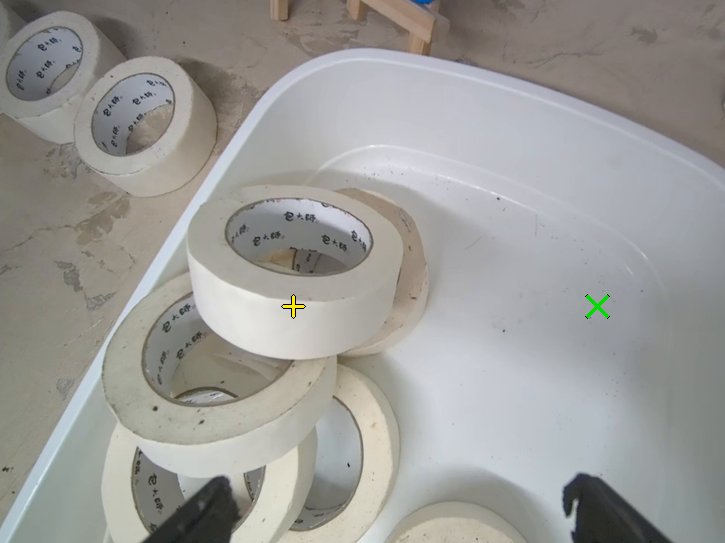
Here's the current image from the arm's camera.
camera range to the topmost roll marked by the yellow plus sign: 17.5cm
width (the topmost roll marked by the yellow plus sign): 10.3cm
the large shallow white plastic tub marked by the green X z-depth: 28.3cm
